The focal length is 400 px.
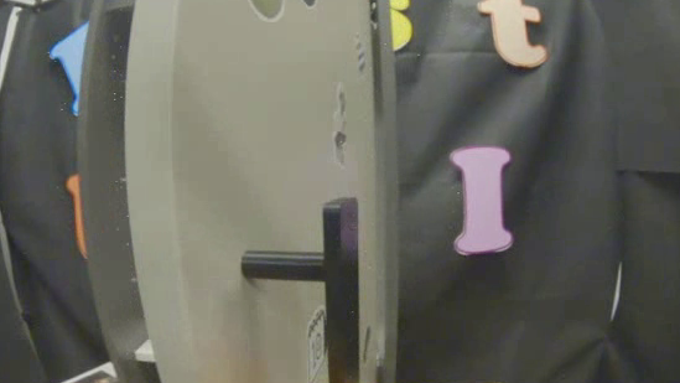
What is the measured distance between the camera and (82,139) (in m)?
0.433

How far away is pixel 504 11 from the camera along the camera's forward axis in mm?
918

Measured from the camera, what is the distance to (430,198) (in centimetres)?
94.8

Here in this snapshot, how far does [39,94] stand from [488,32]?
1275 mm

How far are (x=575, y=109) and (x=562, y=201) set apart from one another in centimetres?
28.7

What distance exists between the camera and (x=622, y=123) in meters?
0.862

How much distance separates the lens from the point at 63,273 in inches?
35.58

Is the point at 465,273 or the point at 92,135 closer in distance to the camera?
the point at 92,135

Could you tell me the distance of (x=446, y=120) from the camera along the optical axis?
0.943 meters

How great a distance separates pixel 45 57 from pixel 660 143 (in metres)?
1.707

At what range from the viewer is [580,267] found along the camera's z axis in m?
0.913

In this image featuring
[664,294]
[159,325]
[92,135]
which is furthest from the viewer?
[664,294]

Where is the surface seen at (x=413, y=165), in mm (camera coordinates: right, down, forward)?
(175, -74, 951)

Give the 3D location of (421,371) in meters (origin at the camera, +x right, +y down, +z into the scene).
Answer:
(0.227, 0.557, 0.971)

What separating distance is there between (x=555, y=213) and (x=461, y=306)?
37.2 cm

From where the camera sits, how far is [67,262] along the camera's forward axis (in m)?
0.905

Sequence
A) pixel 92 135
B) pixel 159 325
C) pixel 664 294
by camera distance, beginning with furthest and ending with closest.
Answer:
pixel 664 294, pixel 92 135, pixel 159 325

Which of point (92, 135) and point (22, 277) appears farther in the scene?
point (22, 277)

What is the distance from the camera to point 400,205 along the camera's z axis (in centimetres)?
95.4

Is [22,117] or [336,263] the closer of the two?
[336,263]

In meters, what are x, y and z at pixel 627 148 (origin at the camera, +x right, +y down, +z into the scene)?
(0.755, -0.158, 0.849)

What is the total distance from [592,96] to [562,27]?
0.238 metres

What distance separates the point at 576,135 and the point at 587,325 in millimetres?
605
